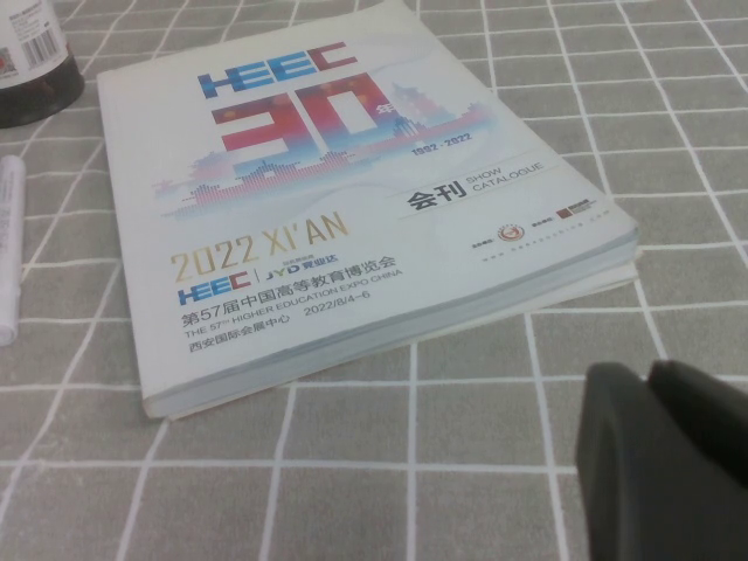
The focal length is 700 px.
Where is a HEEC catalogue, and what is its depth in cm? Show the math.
Pixel: (340, 175)
Edges: (122, 251), (529, 129)
Size in the image = sqrt((529 - 122)**2 + (251 - 129)**2) = 425 px
Real size ~ 21.4 cm
Depth = focal length * real size / size in the image = 700 * 21.4 / 425 = 35.2 cm
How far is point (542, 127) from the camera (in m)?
0.408
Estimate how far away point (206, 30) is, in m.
0.553
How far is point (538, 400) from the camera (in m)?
0.269
